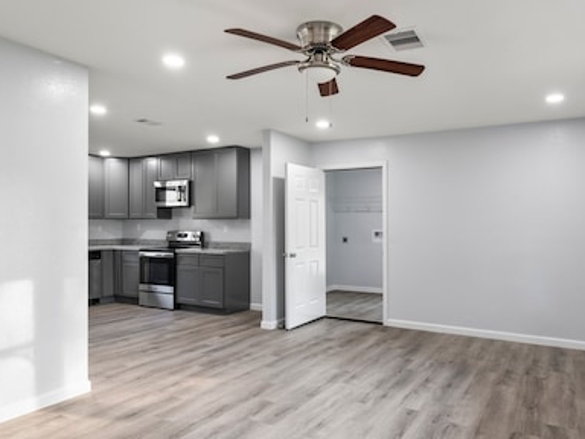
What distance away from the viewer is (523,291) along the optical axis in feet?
16.2

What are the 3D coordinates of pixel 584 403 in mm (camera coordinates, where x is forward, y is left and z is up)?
(3171, -2100, -1321)

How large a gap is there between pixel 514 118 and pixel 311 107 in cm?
213

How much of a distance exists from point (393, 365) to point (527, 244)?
2.11m

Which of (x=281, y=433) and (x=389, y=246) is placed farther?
(x=389, y=246)

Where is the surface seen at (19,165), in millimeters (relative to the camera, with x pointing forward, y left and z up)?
(3141, 1735, 333)

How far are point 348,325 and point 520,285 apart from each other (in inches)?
82.6

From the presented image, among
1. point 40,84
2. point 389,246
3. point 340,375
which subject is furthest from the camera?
point 389,246

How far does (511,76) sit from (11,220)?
144 inches

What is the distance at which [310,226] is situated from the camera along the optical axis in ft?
20.2

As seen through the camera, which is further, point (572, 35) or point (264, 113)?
point (264, 113)

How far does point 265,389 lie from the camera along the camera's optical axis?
11.7ft

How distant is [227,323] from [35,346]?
3.05 meters

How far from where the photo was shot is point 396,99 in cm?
428

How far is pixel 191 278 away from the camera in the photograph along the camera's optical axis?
698 centimetres

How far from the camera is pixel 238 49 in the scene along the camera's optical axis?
319cm

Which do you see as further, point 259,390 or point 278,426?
point 259,390

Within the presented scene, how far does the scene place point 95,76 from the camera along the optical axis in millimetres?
3835

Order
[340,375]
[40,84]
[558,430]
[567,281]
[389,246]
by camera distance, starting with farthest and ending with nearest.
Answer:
[389,246] > [567,281] > [340,375] > [40,84] > [558,430]

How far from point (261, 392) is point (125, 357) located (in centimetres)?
168

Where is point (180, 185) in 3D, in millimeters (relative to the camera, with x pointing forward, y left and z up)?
(7426, 1709, 507)

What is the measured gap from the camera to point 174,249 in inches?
294

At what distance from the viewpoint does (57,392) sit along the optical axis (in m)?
3.31
